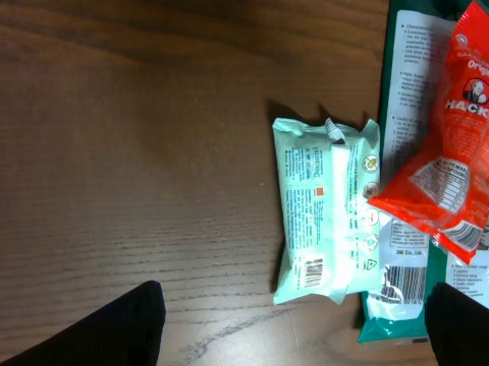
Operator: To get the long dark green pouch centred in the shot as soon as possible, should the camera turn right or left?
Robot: Right
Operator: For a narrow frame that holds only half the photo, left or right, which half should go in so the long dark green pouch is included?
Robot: Right
